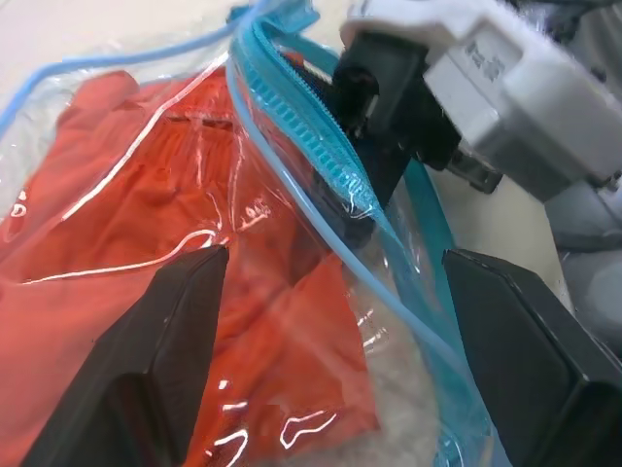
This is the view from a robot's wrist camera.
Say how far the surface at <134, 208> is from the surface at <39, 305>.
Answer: approx. 2.1 inches
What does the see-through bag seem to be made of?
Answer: Clear plastic
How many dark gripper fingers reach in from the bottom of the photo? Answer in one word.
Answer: Two
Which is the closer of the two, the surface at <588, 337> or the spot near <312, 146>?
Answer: the surface at <588, 337>
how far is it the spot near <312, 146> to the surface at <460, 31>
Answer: approx. 2.0 inches
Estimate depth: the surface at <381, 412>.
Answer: approx. 5.7 inches
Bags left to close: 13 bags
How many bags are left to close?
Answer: 13 bags
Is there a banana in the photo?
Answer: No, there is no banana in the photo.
